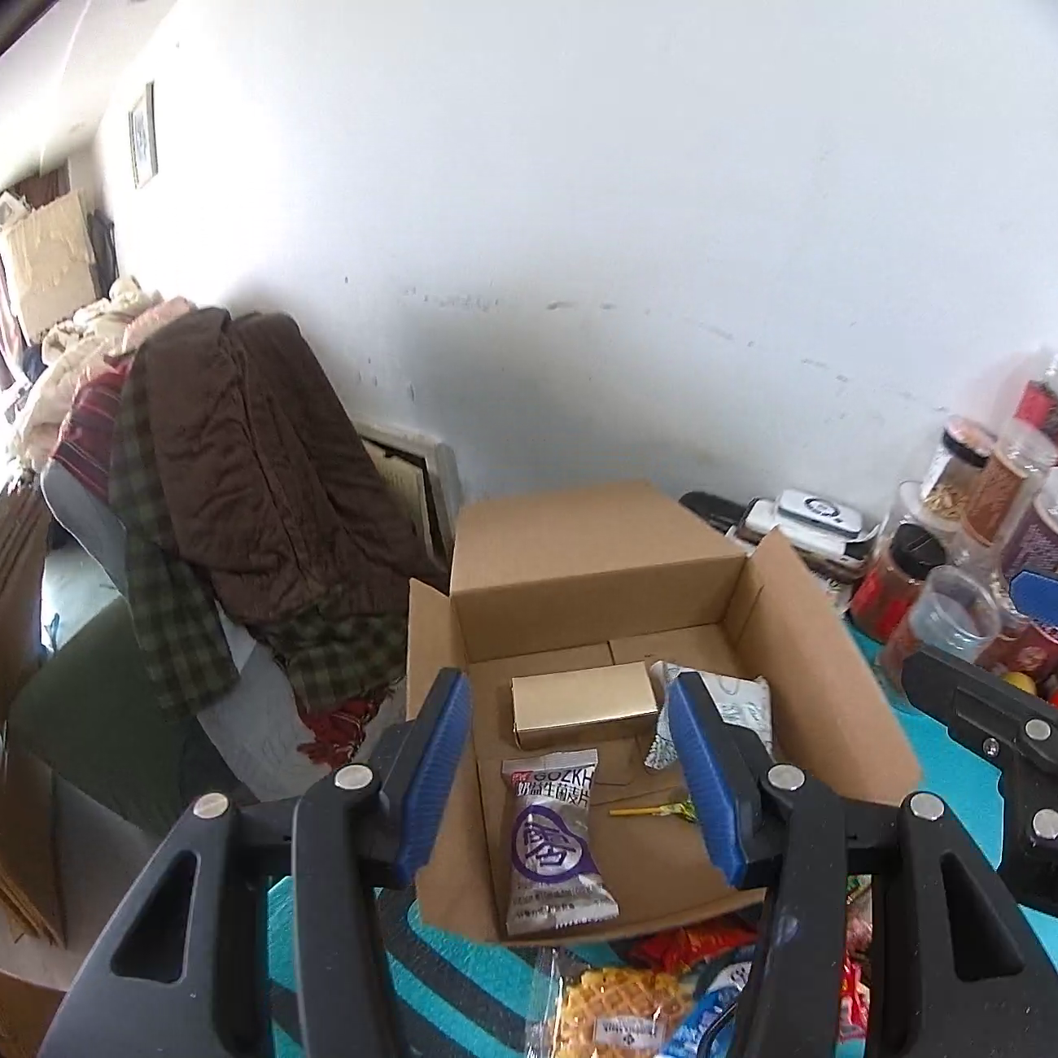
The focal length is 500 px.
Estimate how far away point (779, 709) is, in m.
0.344
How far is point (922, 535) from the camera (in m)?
0.377
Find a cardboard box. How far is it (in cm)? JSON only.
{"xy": [605, 703], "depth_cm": 33.5}
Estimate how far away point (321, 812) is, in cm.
6.5
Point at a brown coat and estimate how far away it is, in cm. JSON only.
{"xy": [279, 501], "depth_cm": 62.5}
